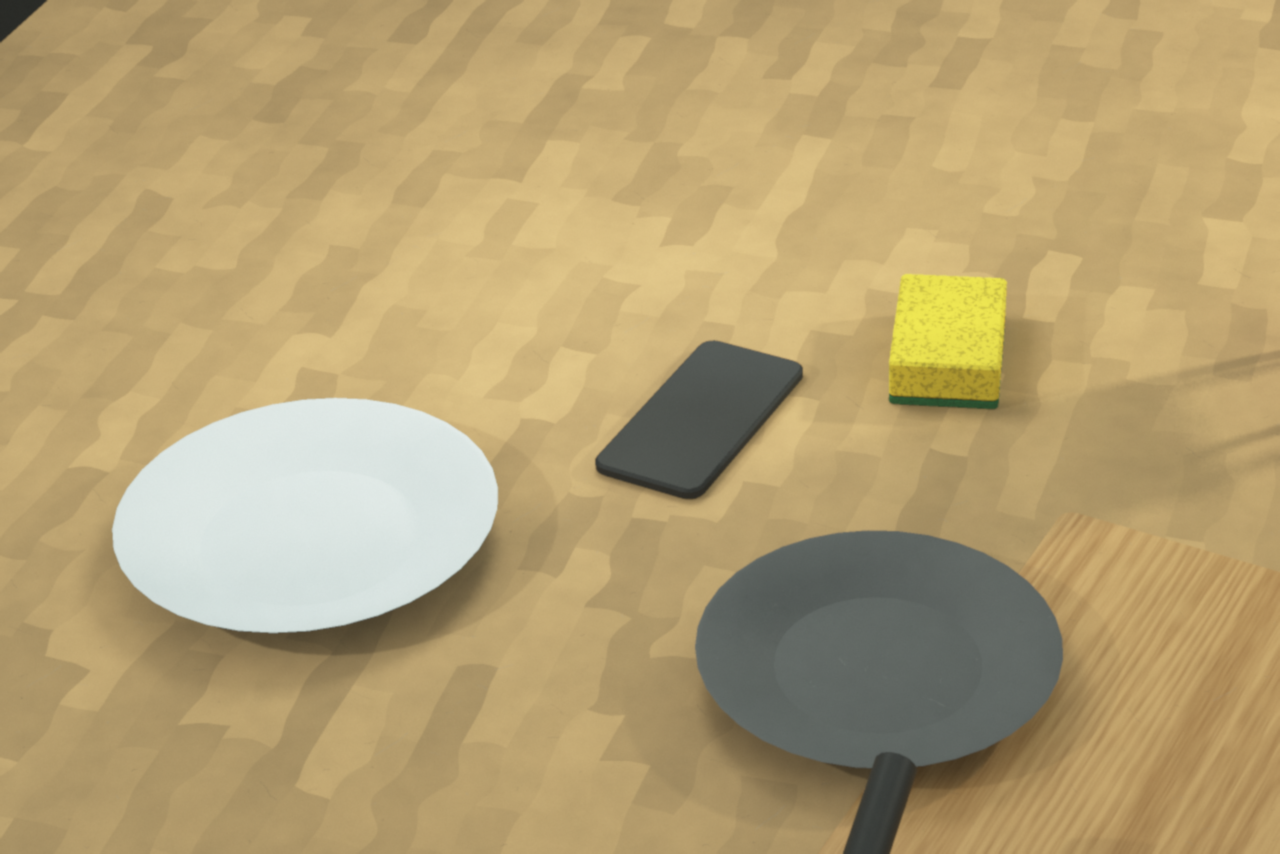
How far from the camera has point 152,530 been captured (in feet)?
5.09

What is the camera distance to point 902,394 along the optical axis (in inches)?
64.71

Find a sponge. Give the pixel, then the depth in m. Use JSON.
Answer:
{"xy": [948, 342], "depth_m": 1.646}

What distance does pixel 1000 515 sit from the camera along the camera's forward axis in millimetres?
1552

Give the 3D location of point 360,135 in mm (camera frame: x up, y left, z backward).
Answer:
(220, 211, -1968)

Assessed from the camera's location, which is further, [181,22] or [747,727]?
[181,22]

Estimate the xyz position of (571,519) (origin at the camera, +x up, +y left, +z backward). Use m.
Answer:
(-0.056, 0.041, -1.568)

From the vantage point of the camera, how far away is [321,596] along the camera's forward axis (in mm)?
1512

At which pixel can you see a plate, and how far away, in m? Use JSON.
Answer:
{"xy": [305, 515], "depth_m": 1.577}

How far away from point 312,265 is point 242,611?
1.281 feet

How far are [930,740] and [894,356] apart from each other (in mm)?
333

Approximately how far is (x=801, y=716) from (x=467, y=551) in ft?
0.75

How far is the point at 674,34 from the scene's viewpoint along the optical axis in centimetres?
208.0

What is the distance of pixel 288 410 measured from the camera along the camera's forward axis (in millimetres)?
1635

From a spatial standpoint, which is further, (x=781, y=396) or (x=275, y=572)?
(x=781, y=396)

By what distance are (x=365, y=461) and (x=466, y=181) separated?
35.6 cm

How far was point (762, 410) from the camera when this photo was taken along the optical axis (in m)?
1.64

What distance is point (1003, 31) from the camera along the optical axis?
6.753ft

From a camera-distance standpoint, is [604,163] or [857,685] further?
[604,163]
